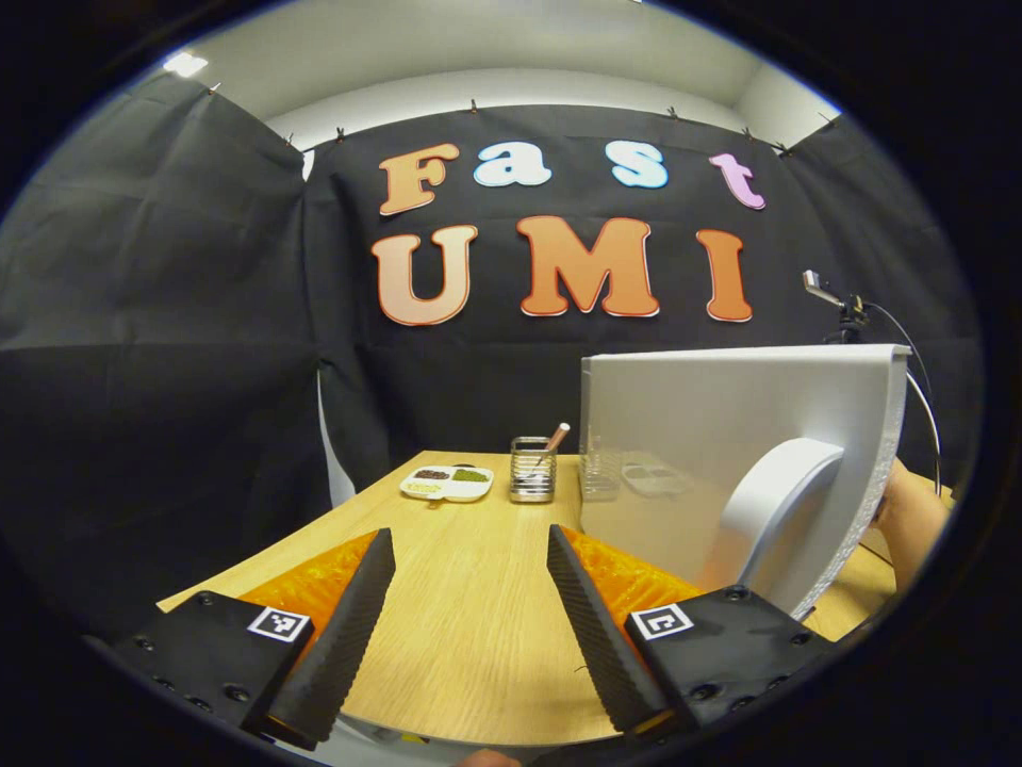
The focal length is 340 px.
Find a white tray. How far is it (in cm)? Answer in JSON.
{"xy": [451, 491], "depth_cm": 56.1}
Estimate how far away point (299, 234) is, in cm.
92.9
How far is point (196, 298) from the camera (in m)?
0.560
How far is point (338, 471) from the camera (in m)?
1.046
